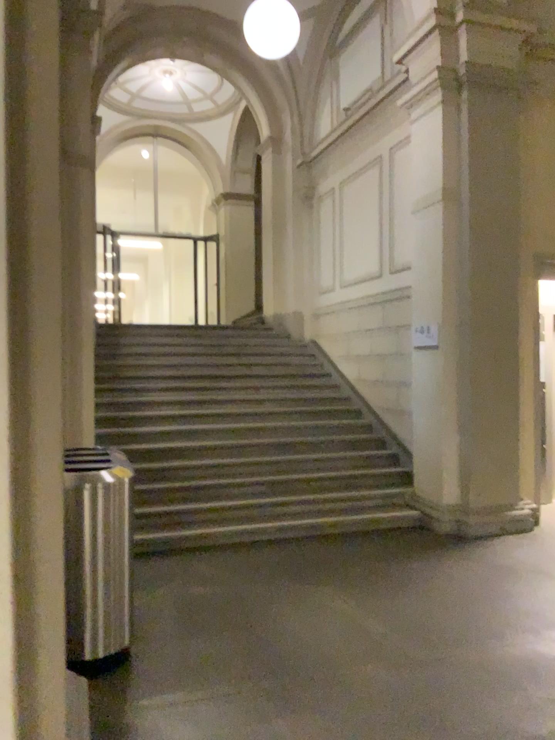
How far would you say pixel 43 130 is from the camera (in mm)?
2080

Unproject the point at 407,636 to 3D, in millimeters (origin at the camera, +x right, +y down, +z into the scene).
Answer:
(734, 1527, 3535)

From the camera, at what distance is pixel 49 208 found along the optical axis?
2.08 metres

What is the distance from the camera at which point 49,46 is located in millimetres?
2076

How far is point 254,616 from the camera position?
3.84 m

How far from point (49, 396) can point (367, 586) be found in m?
2.99

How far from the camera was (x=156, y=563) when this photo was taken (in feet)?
16.1

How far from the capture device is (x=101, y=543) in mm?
3109

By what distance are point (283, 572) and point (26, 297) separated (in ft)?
10.7

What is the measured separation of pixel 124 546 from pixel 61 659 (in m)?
1.14

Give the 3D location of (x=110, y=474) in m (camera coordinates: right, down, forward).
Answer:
(-0.88, 0.55, 3.23)

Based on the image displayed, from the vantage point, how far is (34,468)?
208 cm

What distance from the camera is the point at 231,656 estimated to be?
331 cm

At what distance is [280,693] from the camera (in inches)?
115

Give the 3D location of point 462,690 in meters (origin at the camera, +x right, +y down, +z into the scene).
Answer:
(0.87, 1.54, 2.95)

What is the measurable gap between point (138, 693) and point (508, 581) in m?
2.74
